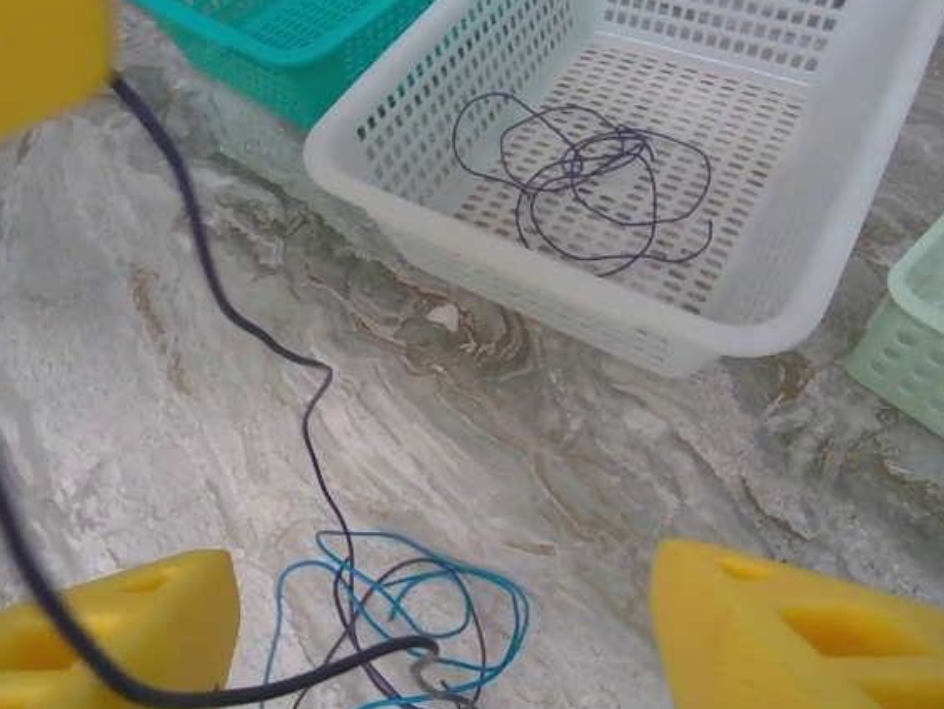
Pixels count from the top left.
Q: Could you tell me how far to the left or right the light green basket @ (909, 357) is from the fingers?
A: right: 8.9 in
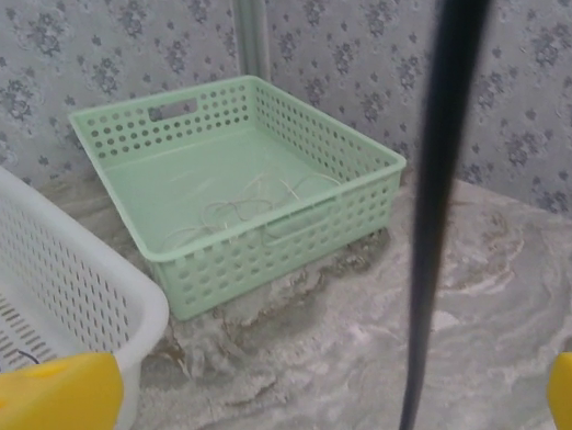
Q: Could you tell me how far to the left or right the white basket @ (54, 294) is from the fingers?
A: left: 8.5 in
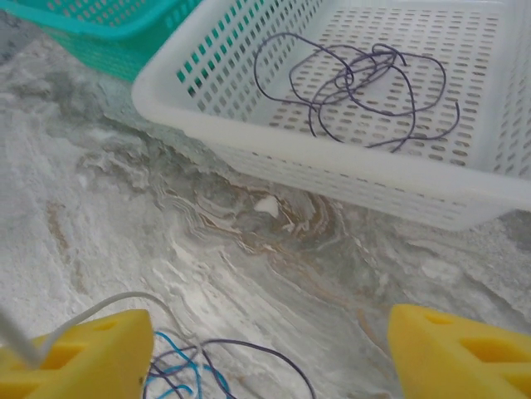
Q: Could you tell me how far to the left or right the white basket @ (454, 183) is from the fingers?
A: right: 3.0 in
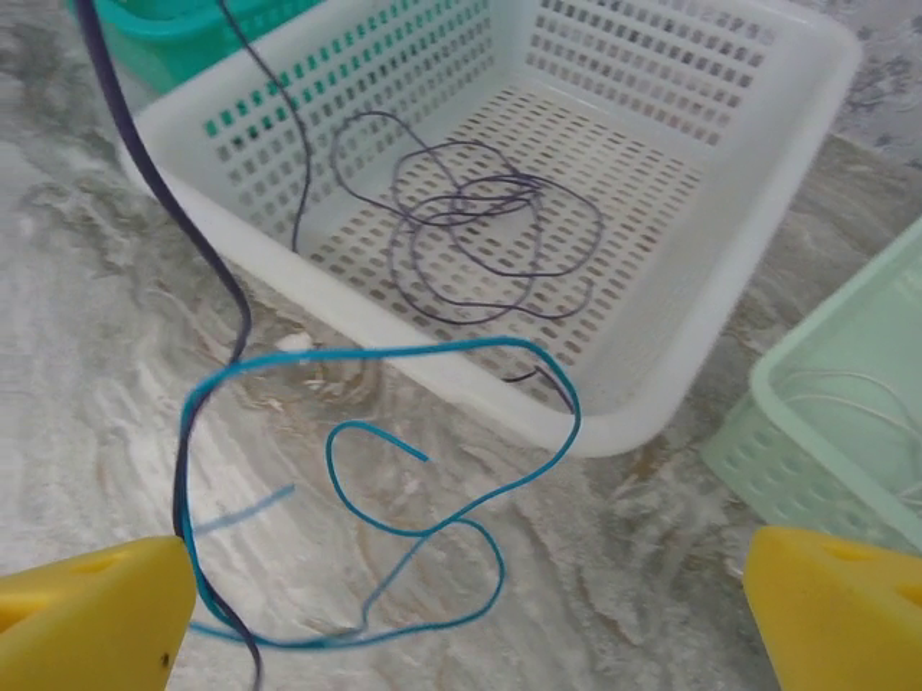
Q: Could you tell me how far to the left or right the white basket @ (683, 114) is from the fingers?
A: right: 6.3 in
